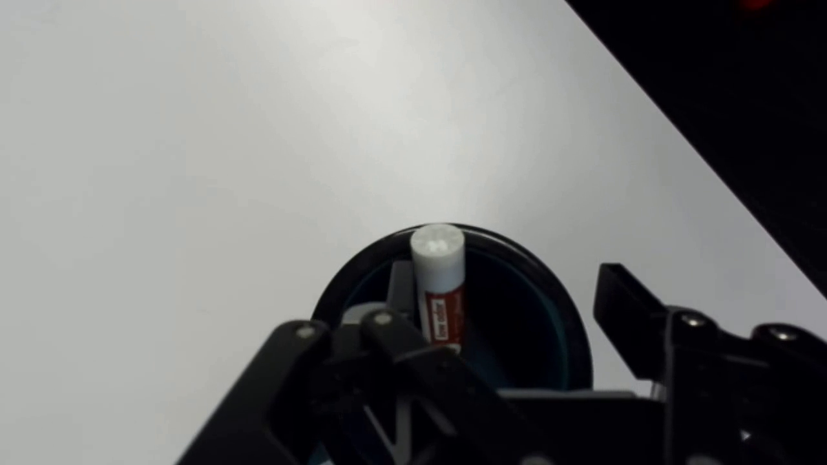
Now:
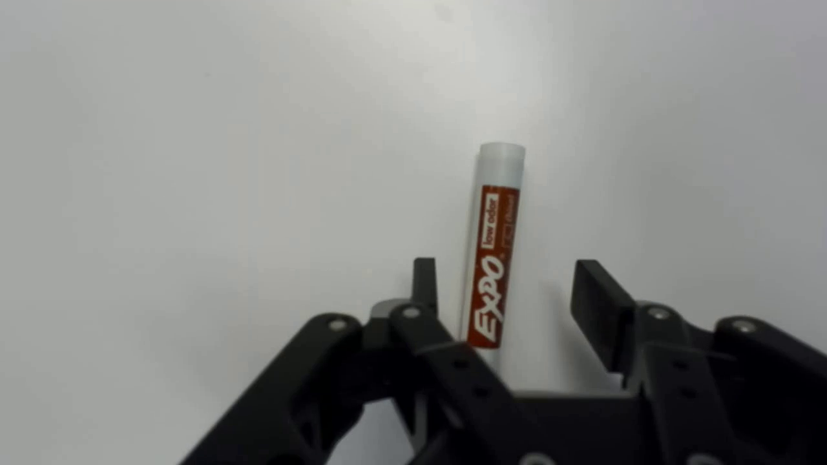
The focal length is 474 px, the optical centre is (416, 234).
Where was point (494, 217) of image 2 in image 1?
moved
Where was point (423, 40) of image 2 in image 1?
[181, 92]
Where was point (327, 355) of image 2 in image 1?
on the gripper
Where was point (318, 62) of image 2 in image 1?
[107, 102]
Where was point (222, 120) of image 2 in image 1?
[33, 135]
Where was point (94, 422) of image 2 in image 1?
out of view
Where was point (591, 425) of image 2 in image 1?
on the gripper
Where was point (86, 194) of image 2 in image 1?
out of view
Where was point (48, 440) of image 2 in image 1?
out of view
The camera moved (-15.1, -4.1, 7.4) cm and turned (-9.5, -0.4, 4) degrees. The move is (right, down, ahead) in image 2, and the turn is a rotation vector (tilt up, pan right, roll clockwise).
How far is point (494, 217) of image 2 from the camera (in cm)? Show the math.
Match in image 1: it moved, so can't triangulate
Depth ≈ 17.5 cm
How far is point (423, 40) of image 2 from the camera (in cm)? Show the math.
Match in image 1: (181, 92)
Lens distortion: small
Without the rotation = (181, 92) rotated by (9.5, 0.4, -4) degrees = (158, 20)
Shift in x = 158 - 423 = -265 px
Pixels from centre = 158 - 416 = -258 px
Depth = (focal length * move right - pixels from centre * move ahead) / shift = (474 * (-15.1) - (-258) * 7.4) / (-265) = (-7157.4 - (-1909.2)) / (-265) = -5248.2 / (-265) = 19.8 cm
